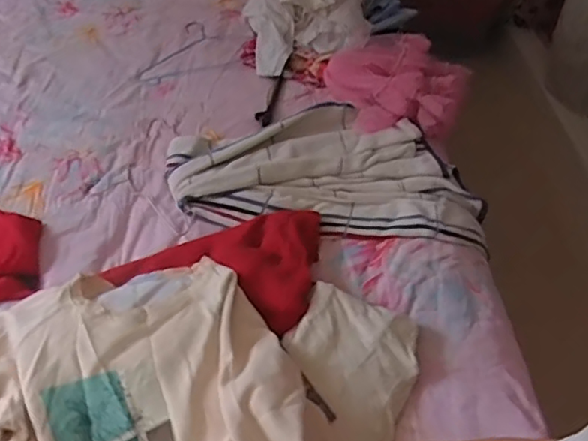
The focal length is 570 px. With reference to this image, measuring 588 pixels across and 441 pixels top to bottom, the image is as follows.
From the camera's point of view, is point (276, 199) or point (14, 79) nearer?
point (276, 199)

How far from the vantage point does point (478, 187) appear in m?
2.27

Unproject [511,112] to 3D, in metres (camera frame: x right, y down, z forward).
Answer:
(0.835, -0.414, 2.184)

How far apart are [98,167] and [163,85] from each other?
0.989 ft

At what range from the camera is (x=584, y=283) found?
1.81 meters

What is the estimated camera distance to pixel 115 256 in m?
1.05

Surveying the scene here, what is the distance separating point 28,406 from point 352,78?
93.0 centimetres

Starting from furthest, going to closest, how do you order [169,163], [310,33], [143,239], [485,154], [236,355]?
[485,154] → [310,33] → [169,163] → [143,239] → [236,355]

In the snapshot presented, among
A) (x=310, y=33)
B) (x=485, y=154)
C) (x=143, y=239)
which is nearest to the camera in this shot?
(x=143, y=239)

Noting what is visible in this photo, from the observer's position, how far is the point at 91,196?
3.729 ft

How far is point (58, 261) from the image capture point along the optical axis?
1034 millimetres

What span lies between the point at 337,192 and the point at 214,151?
29.2cm

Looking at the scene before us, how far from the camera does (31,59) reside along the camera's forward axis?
142.3 cm

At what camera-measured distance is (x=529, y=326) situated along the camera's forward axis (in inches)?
79.84

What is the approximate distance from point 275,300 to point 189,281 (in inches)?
5.70

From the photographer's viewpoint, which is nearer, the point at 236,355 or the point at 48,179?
the point at 236,355

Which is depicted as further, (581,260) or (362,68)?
(581,260)

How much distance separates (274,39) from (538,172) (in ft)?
3.79

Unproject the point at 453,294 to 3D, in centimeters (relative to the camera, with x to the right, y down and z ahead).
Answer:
(27.7, 12.8, 98.7)

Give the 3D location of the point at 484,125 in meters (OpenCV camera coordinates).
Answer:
(0.763, -0.381, 2.280)

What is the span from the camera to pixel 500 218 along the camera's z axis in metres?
2.17

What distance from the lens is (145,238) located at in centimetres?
107.7

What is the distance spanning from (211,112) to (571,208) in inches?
49.46
